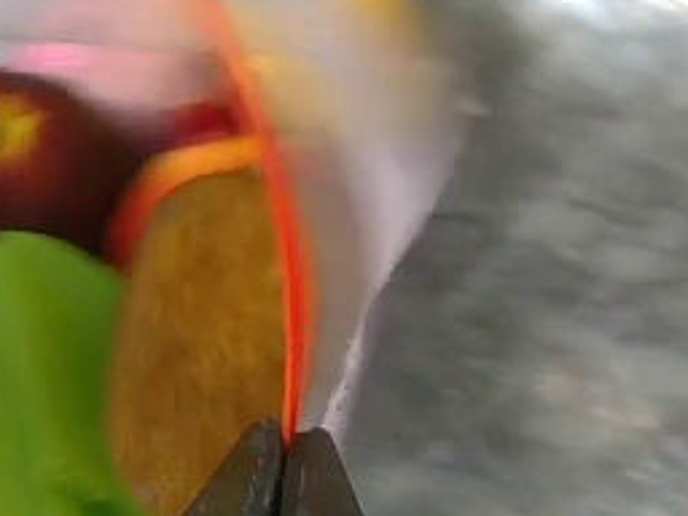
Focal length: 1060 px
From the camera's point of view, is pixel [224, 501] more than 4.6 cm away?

yes

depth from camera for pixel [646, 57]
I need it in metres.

0.279 m

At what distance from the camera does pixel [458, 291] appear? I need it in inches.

12.2 in

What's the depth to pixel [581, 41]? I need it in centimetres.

28.8 cm

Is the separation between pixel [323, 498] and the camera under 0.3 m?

yes

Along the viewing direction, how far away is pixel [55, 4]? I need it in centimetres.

38.2 cm

